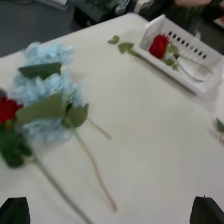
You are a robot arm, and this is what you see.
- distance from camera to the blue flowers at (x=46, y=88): 369 mm
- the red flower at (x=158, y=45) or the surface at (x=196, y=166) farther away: the red flower at (x=158, y=45)
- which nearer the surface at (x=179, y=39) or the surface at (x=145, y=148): the surface at (x=145, y=148)
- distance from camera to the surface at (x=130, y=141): 483 mm
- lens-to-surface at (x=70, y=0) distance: 2608 mm
